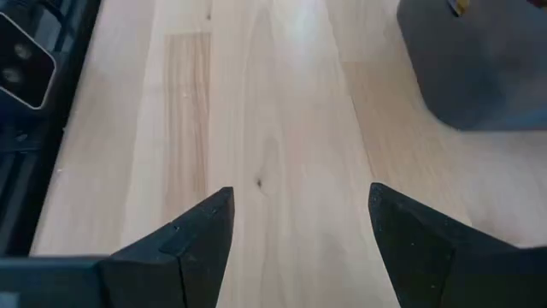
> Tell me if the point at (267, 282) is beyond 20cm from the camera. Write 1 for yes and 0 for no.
0
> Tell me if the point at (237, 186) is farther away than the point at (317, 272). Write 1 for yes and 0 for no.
1
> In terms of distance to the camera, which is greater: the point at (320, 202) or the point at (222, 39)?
The point at (222, 39)
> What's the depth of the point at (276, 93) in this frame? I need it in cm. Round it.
Approx. 18cm
